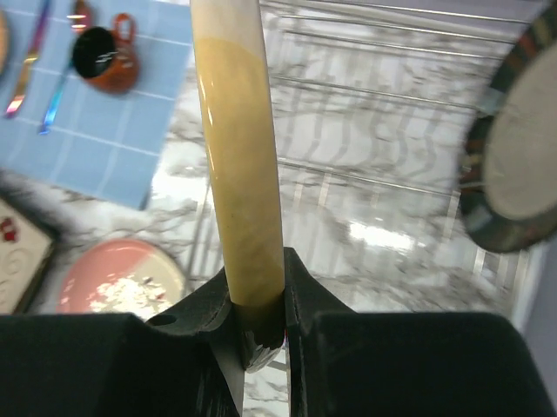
**Question:** Say how much deeper the surface at (197, 115) sits than the surface at (34, 322). Answer in centimetres.
**Answer:** 44.5

**Question:** I want to know how far the surface at (197, 115) is from the surface at (543, 79). Answer in centimetres.
**Answer:** 39.6

**Question:** Could you estimate how far the surface at (543, 79) is from the camera (centimetres)?
**Answer:** 31.1

**Question:** the surface at (20, 29) further from lens than the surface at (526, 214)
Write 1 for yes and 0 for no.
**Answer:** 1

**Question:** Let me check the distance from the surface at (34, 322) to the surface at (121, 301). Answer in centimetres.
**Answer:** 49.5

**Question:** Could you estimate how far the surface at (71, 26) is from the camera (centimetres)?
**Answer:** 52.2

**Question:** What's the range from the camera to the surface at (121, 301) (centimetres)?
**Answer:** 47.3

**Question:** What is the distance between the surface at (526, 214) and the surface at (20, 29), measured point to point (centimetres)?
**Answer:** 73.0

